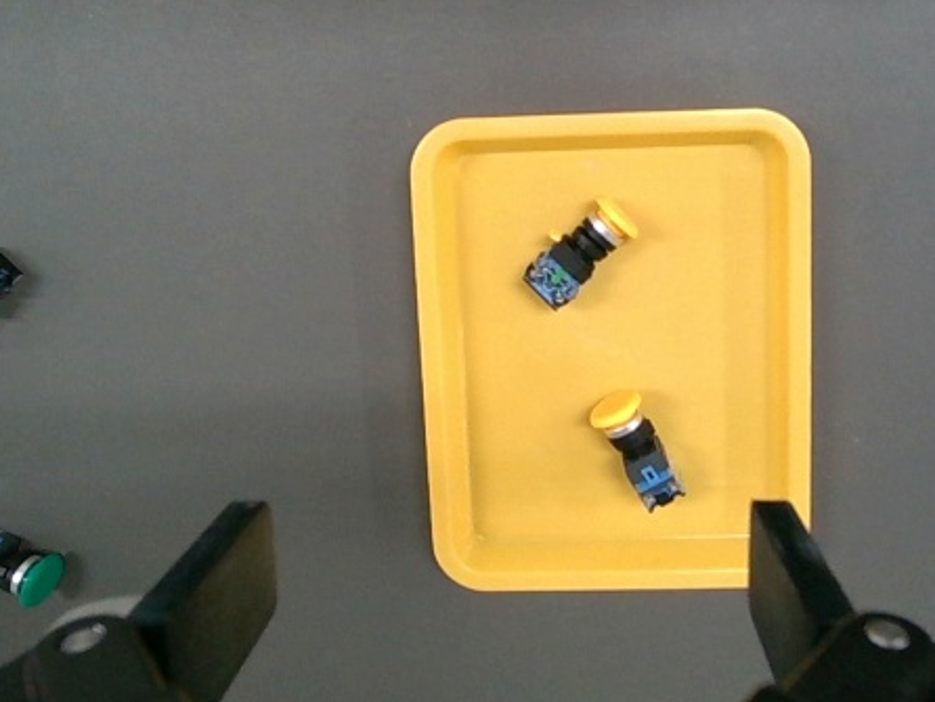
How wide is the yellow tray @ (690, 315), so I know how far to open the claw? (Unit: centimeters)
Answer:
26.5 cm
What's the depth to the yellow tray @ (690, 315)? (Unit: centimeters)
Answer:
It's roughly 57.7 cm from the lens.
